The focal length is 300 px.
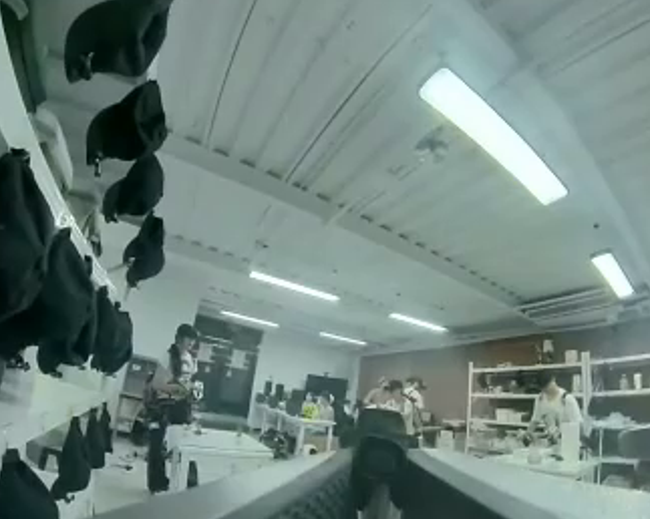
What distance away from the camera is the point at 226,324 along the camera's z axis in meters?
4.63

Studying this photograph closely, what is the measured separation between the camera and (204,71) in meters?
1.78

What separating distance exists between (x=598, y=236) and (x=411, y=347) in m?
3.71

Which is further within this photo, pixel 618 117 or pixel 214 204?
pixel 214 204

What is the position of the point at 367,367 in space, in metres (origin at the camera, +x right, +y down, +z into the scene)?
(0.753, 1.980, 5.291)

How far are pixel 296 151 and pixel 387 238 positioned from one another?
1.25 metres

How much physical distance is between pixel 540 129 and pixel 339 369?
187.03 inches

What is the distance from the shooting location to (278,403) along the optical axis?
178.35 inches

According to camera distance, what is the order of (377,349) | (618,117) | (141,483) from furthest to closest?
(377,349) → (141,483) → (618,117)

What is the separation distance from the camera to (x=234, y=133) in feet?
7.42

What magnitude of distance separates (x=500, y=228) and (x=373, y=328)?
286.2cm

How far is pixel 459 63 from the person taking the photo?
1.42 metres

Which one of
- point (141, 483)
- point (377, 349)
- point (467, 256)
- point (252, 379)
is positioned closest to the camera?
point (141, 483)

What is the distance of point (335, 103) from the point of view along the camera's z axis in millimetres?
1876

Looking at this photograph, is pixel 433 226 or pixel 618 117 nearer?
pixel 618 117

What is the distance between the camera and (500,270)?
3.31 m

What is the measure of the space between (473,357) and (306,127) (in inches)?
172.57

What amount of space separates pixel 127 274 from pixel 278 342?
12.271 feet

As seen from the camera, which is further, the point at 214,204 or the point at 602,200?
the point at 214,204

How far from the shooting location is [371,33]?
4.647 ft

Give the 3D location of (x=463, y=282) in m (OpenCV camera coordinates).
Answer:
(1.684, 0.255, 3.433)

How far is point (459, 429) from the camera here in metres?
4.03

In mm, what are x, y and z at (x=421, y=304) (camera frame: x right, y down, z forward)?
(1586, 731, 4770)
